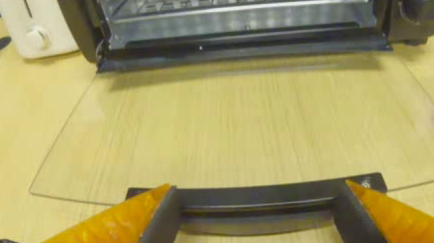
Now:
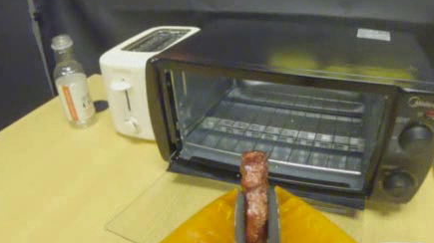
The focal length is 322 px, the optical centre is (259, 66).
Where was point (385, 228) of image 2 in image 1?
[421, 74]
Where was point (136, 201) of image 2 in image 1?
[65, 131]
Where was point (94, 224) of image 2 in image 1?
[18, 186]
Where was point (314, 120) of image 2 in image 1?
out of view
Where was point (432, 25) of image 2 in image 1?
out of view
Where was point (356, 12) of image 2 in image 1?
out of view
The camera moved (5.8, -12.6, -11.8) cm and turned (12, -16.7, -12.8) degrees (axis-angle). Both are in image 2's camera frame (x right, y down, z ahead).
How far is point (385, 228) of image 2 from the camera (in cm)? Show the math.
Match in image 1: (421, 74)
Lens distortion: too large to triangulate
Depth by eye ≈ 31.7 cm
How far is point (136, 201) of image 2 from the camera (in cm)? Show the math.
Match in image 1: (65, 131)
Lens distortion: too large to triangulate
Depth by eye ≈ 37.6 cm
